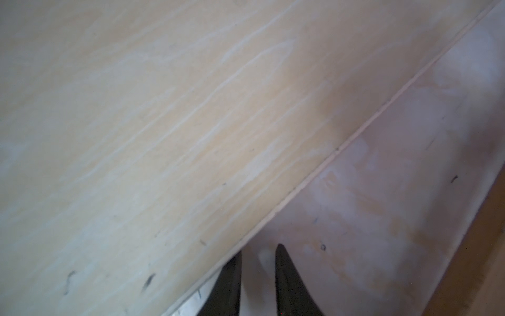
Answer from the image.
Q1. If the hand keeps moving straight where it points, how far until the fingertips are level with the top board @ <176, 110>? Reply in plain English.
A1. Along the tool axis, the top board @ <176, 110> sits beyond the tool tip by 2.0 centimetres.

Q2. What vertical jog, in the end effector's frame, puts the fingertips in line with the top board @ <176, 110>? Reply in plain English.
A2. The TCP, moving up or down in the gripper frame to center on the top board @ <176, 110>, needs to go 6.9 centimetres up.

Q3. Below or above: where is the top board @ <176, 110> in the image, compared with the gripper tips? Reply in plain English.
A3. The top board @ <176, 110> appears above the gripper tips in the image.

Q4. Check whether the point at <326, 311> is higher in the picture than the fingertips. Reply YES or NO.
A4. NO.

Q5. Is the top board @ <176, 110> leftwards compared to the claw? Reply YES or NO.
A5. YES

